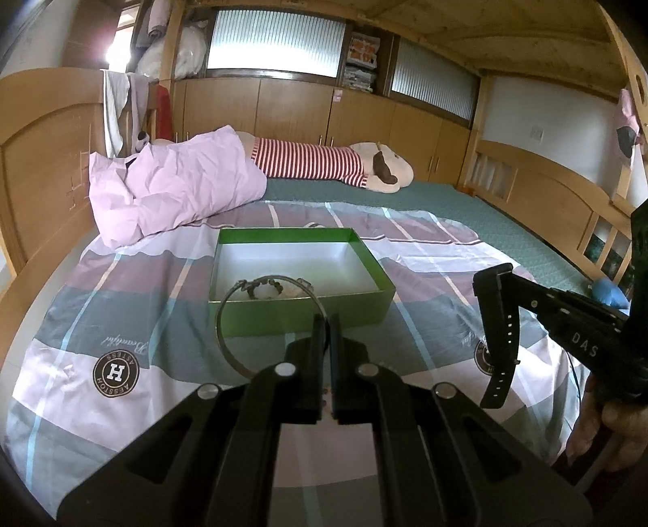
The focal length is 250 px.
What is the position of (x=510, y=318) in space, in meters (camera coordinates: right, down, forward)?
(0.132, 0.043, 0.136)

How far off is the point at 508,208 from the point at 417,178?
2.114 feet

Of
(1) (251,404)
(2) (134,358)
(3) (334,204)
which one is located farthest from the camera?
(3) (334,204)

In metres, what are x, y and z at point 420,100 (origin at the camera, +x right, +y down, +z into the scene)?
(0.607, -0.986, 1.254)

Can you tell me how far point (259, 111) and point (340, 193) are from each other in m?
0.623

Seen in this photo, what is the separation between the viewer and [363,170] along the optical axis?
1086mm

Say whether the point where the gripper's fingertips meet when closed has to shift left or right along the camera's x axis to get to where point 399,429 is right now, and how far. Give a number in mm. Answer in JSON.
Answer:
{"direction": "right", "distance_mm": 20}

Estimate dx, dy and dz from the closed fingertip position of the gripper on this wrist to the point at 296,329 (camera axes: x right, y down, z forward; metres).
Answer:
(-0.041, 0.073, 0.229)

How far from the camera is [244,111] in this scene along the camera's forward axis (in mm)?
1043

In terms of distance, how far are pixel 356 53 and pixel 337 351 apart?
5.699ft

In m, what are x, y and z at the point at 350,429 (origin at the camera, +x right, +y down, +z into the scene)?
(0.031, 0.203, 0.243)

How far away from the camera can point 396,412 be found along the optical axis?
0.191 ft

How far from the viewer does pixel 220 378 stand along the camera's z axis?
0.273 metres

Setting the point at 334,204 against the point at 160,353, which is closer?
the point at 160,353

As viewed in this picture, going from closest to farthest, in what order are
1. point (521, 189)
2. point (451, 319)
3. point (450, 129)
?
1. point (451, 319)
2. point (521, 189)
3. point (450, 129)

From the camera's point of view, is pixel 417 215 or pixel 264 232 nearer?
pixel 264 232

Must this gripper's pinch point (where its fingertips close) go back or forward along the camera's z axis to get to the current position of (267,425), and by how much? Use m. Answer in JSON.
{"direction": "back", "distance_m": 0.077}

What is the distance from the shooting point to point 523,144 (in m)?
1.043

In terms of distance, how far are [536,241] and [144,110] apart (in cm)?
189.5

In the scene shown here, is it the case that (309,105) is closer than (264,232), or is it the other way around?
(264,232)

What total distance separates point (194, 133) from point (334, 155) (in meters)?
0.722

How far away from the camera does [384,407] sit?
61 mm

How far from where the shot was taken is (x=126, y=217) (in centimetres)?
43.2

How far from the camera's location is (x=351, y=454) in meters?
0.214

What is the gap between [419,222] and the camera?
806mm

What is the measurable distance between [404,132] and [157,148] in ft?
4.293

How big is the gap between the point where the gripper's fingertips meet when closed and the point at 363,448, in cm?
21.1
